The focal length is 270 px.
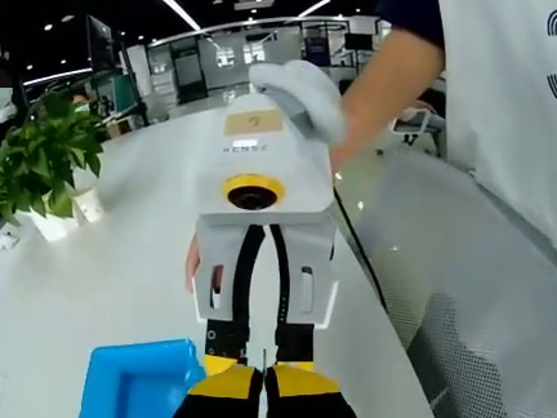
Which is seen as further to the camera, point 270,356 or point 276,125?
point 270,356

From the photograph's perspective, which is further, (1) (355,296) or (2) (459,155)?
(1) (355,296)

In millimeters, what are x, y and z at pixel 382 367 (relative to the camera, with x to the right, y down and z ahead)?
(108, 155, 227)

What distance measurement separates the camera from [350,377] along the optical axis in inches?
8.81

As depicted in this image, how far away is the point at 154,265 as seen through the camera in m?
0.400

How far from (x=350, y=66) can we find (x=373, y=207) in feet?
16.457

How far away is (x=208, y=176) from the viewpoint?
0.114 metres

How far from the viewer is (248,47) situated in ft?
16.415

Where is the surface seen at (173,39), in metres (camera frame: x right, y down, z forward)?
(-2.120, -3.703, 4.698)

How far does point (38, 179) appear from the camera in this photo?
403 mm

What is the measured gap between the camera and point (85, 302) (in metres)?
0.335

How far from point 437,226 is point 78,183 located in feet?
2.356

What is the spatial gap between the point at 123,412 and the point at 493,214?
435 millimetres

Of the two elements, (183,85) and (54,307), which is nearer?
(54,307)

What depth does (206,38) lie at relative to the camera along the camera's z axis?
4.808 m

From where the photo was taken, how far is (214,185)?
0.117 meters

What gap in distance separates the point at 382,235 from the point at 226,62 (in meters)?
5.846
